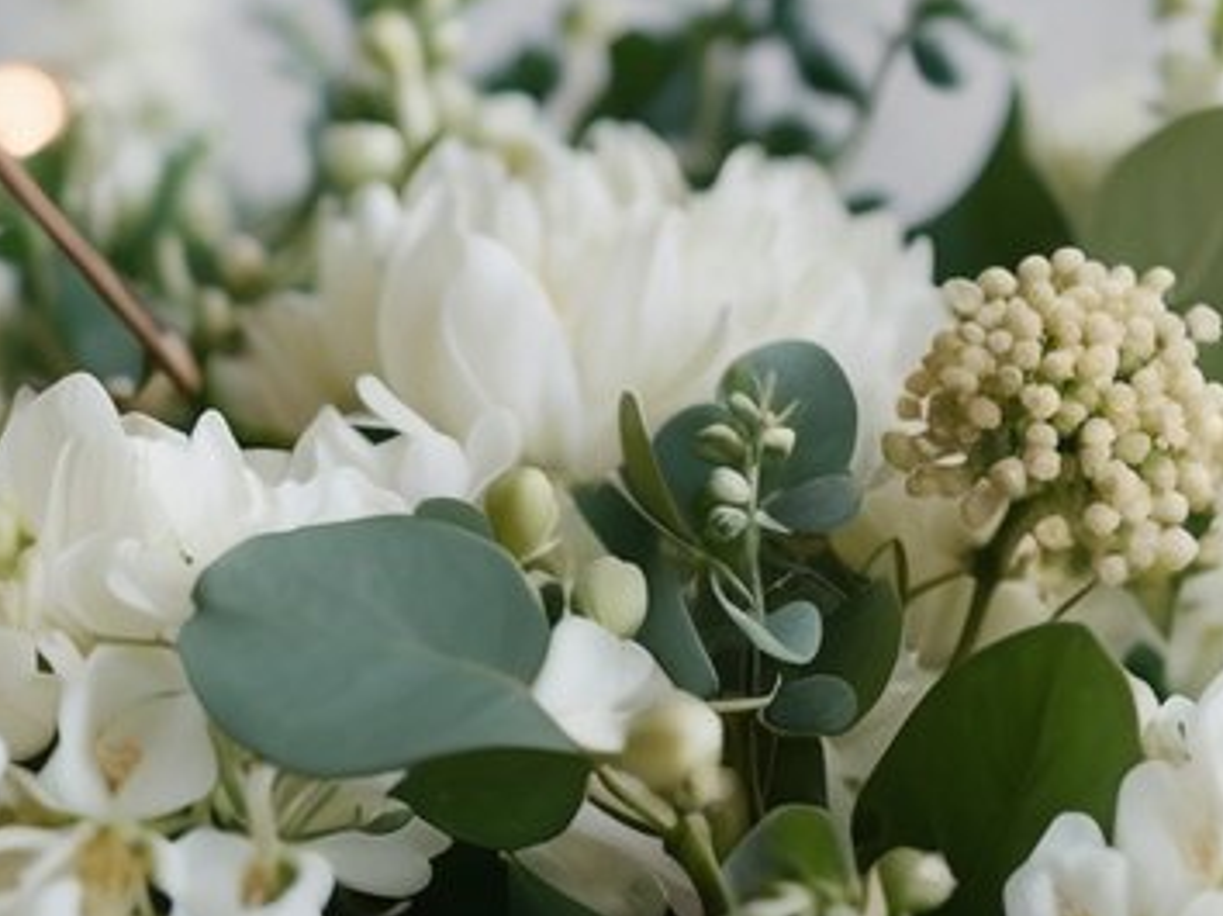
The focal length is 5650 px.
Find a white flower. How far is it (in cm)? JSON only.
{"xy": [578, 292], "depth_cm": 73.4}
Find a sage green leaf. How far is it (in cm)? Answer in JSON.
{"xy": [986, 831], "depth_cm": 69.3}
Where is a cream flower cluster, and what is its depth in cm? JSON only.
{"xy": [53, 789], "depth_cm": 64.6}
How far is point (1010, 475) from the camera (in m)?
0.690
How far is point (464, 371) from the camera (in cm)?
72.3
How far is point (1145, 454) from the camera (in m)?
0.692
